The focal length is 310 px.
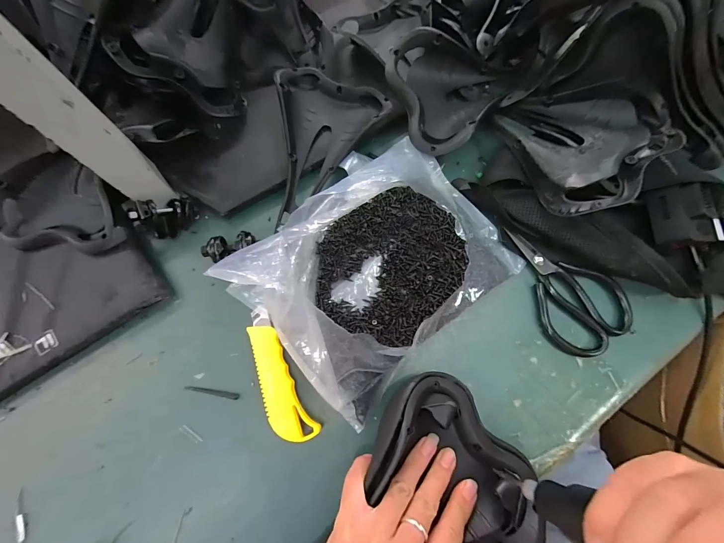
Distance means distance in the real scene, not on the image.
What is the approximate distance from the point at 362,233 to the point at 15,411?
0.422 metres

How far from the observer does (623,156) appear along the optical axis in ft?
1.091

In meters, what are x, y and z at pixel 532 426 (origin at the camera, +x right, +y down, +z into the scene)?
(0.182, 0.166, 0.334)

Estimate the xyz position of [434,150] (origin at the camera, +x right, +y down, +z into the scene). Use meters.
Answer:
(0.091, -0.152, 0.393)

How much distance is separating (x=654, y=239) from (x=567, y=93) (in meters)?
0.214

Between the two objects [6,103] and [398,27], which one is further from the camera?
[398,27]

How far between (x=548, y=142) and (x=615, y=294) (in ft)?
0.639

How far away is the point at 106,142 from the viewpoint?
0.300 meters

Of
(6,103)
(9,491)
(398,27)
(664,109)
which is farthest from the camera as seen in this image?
(398,27)

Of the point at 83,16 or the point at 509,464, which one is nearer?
the point at 509,464

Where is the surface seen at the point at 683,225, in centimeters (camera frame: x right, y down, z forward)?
(35.6, -5.1, 34.7)

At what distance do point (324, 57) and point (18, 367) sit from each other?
0.518 m

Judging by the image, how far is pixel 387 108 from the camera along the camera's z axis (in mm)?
415

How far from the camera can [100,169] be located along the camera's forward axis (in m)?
0.316

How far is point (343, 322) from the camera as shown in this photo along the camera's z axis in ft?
1.111

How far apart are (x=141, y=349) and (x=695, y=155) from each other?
0.733m

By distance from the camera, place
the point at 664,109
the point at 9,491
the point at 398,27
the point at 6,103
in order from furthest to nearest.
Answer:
the point at 398,27
the point at 664,109
the point at 9,491
the point at 6,103

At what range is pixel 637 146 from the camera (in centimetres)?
33.0

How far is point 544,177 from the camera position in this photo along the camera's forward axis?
0.370 m

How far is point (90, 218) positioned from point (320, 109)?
321 millimetres

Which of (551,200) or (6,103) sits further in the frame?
(551,200)

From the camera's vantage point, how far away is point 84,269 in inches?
14.11

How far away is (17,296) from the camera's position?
35.4 centimetres
